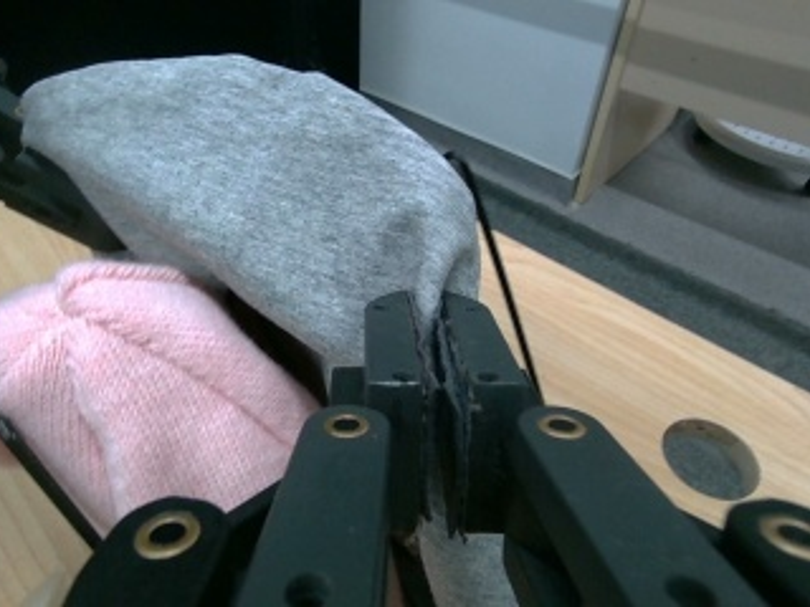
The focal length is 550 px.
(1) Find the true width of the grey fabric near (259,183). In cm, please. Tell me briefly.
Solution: About 5.6 cm.
